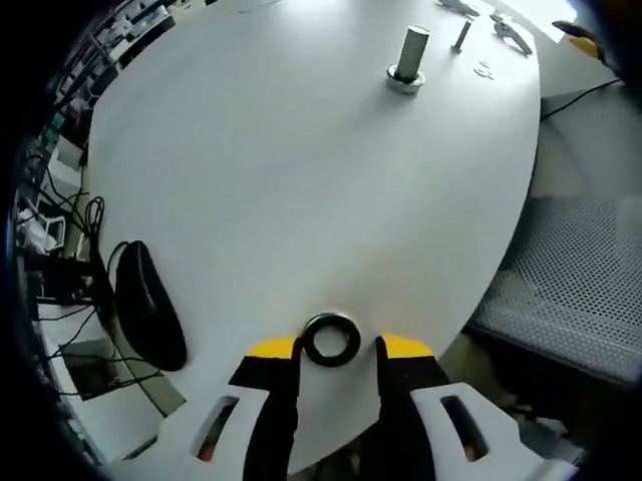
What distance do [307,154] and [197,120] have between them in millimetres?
130

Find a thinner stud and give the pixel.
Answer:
(461, 35)

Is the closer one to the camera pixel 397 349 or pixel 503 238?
pixel 397 349

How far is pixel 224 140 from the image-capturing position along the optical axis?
143mm

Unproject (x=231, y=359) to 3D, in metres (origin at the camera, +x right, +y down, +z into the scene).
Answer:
(-0.073, 0.080, 0.119)

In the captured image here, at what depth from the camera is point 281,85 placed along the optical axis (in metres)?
0.151

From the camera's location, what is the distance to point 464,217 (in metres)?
0.131

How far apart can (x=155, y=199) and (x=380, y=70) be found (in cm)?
24.4

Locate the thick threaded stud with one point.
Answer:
(409, 55)

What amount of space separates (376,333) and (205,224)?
139 mm

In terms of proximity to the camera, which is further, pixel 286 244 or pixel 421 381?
pixel 286 244

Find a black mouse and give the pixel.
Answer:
(149, 307)

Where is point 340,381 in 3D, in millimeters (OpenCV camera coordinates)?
(3, 89, 117)

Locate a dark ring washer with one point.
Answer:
(332,339)

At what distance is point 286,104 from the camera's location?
147 millimetres

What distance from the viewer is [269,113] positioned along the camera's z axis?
0.145m

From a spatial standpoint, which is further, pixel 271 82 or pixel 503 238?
pixel 271 82

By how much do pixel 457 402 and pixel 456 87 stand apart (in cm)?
25.8

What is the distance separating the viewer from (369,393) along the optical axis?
0.115 meters

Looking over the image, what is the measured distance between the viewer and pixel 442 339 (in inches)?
4.71

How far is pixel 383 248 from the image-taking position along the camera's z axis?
0.423ft
